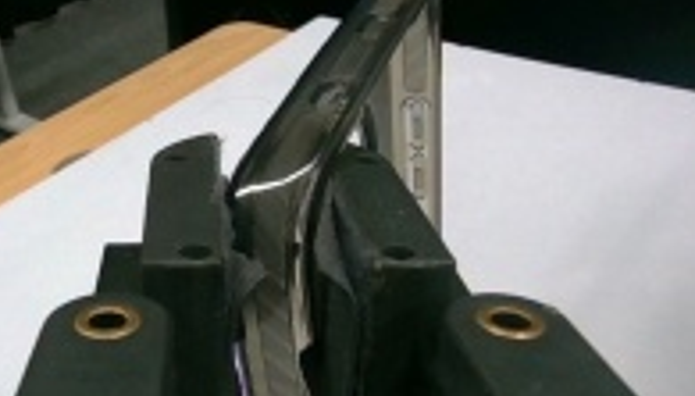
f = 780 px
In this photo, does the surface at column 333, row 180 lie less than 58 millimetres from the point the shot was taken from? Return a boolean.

False

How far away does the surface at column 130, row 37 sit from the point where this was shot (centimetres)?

~227.9 centimetres.

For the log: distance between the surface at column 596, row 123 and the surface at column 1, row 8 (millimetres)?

~2162 millimetres.

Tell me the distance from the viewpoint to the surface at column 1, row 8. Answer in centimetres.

~222.2 centimetres.

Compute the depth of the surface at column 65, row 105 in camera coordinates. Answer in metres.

~1.922 metres.

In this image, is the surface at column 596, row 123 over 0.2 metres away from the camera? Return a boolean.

True

